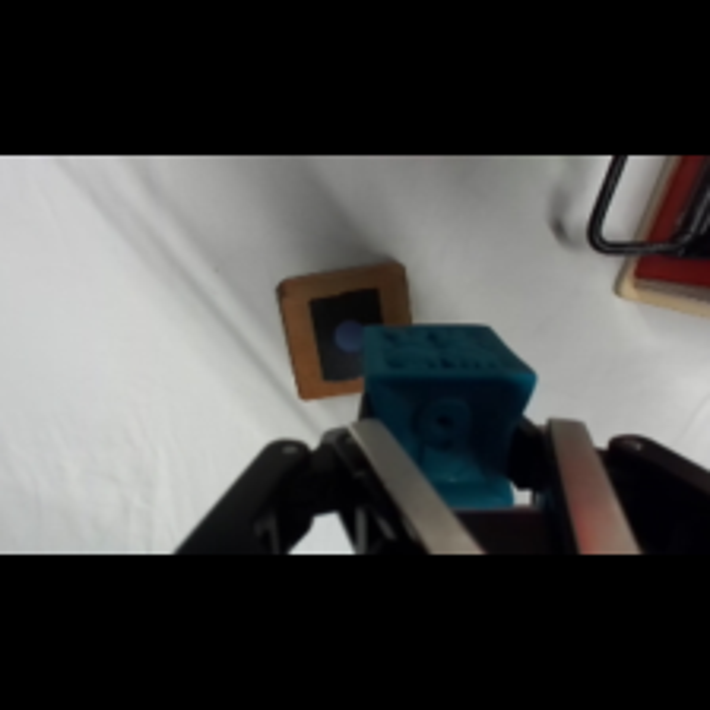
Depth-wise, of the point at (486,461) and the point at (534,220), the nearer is the point at (486,461).
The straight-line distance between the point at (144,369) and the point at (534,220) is 326 millimeters.
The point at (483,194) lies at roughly 279 millimeters from the camera.
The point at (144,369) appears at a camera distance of 314 millimeters.
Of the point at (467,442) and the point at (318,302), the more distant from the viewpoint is the point at (318,302).
